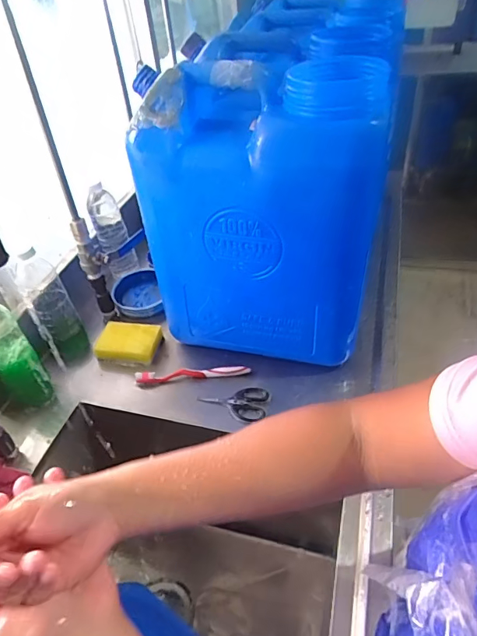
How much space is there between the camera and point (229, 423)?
0.656m

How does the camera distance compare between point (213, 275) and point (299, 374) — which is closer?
point (213, 275)

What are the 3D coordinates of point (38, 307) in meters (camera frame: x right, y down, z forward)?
(-0.323, -0.018, 0.723)

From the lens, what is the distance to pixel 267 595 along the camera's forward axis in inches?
31.29

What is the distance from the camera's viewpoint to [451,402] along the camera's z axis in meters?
0.307

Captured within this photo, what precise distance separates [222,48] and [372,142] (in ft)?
1.075

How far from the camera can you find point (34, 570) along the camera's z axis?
0.962ft

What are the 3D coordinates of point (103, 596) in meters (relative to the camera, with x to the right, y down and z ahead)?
(-0.102, 0.210, 0.336)

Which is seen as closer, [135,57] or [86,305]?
[86,305]

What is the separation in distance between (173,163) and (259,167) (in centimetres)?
10.9

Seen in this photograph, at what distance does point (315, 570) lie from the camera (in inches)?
31.79

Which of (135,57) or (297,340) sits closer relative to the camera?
(297,340)

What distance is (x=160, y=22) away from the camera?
1080 millimetres

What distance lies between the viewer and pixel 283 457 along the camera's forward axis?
370 millimetres

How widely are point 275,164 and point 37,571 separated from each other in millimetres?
438

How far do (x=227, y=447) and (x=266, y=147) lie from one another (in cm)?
33.1

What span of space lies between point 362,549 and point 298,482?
221 millimetres

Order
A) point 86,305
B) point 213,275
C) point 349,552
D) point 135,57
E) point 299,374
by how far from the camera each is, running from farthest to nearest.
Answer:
1. point 135,57
2. point 86,305
3. point 299,374
4. point 213,275
5. point 349,552

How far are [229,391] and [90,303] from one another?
37.4 cm

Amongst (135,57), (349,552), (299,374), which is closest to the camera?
(349,552)

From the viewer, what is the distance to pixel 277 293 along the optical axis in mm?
621

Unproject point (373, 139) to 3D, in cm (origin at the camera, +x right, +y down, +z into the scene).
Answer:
(15.0, -19.8, 49.5)

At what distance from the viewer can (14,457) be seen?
647 millimetres
